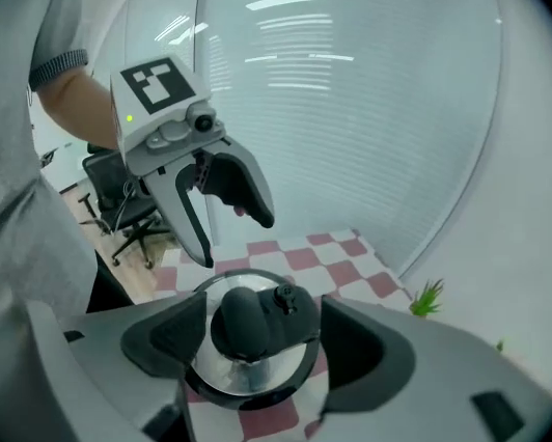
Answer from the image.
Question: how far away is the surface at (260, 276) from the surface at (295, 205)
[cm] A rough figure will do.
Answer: The distance is about 39 cm.

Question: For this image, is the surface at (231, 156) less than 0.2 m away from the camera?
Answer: yes

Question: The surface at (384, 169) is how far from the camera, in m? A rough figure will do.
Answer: About 0.41 m from the camera.

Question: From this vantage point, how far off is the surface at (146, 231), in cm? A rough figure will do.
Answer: 120 cm.

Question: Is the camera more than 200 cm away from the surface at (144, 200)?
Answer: no

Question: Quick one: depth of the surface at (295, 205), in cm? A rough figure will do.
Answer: 63 cm, roughly.

